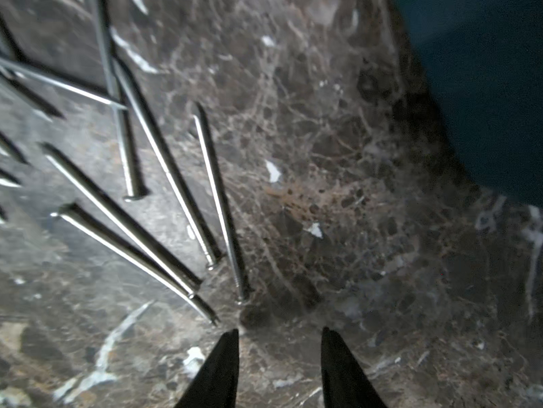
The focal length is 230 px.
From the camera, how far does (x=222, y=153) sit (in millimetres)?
86

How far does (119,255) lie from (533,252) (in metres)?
0.184

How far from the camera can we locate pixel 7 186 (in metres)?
0.085

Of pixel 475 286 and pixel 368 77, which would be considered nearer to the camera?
pixel 368 77

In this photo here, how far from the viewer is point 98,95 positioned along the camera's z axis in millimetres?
78

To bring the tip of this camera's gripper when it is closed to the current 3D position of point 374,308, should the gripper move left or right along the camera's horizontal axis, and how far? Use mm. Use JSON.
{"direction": "right", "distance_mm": 46}

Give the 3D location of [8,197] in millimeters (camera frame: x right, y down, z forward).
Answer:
(-97, -2, 87)

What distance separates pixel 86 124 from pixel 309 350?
0.423 feet

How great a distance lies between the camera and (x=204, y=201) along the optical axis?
0.091 metres

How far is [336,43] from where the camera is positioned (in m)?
0.079

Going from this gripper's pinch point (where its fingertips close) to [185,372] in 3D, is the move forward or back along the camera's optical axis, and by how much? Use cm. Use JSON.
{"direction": "forward", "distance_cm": 1.7}

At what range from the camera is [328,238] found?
97 millimetres

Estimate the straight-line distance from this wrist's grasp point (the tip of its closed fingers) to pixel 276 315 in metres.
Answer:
0.012

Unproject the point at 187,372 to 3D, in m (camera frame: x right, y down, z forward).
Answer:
(-0.041, 0.077, 0.112)

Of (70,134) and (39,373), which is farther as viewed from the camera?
(39,373)

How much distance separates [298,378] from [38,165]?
0.463 ft

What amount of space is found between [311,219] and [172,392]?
0.108 m

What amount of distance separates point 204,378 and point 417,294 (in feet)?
0.321

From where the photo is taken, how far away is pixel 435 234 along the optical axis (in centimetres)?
9.8

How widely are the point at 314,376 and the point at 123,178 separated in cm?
12.4

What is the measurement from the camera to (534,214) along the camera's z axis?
9.7 cm

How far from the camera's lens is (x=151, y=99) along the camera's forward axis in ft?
0.266

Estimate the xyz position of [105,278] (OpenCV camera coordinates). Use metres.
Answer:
(-0.070, 0.029, 0.097)

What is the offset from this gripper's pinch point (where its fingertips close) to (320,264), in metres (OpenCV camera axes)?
(0.018, -0.028, 0.006)

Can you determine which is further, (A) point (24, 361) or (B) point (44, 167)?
(A) point (24, 361)
